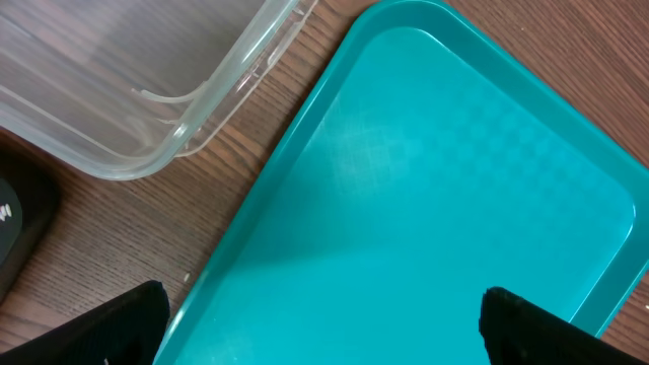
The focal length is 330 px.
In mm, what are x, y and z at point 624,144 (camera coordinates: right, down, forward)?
(239, -31, 262)

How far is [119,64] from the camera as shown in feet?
0.616

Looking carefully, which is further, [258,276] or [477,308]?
[477,308]

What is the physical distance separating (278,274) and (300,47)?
15.0 centimetres

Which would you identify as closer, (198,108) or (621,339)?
(198,108)

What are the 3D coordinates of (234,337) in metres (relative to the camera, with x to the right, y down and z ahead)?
(-0.063, 0.107, 0.228)

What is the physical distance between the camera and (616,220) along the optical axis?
26.9 cm

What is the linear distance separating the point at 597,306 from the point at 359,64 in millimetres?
275

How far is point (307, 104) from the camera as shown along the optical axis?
199mm

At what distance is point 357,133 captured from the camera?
220mm

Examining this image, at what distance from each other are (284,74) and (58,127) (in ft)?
0.443

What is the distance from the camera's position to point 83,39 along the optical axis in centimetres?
18.3

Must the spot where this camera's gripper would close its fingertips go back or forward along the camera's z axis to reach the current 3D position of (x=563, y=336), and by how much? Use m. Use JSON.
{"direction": "back", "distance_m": 0.030}

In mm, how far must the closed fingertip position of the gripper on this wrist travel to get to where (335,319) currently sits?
158

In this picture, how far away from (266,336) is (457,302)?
0.147m

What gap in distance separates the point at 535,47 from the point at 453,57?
0.067m

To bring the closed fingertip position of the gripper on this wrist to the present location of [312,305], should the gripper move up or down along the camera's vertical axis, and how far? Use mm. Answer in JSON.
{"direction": "down", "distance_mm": 53}

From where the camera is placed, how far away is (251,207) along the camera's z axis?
0.210 metres

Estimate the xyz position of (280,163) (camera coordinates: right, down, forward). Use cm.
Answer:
(-2.9, -1.3, 20.9)

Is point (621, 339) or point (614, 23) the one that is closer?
point (614, 23)

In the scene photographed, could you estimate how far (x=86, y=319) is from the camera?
68 millimetres

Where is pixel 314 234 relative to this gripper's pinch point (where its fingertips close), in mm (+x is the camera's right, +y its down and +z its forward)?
(-7, 1, 131)

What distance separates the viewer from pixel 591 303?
27.1 centimetres

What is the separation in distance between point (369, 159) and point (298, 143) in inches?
1.96

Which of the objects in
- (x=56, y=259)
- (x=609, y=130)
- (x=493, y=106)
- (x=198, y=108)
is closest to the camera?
(x=198, y=108)

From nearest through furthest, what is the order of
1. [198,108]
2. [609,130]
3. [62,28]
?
[198,108], [62,28], [609,130]

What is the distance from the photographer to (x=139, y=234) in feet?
0.681
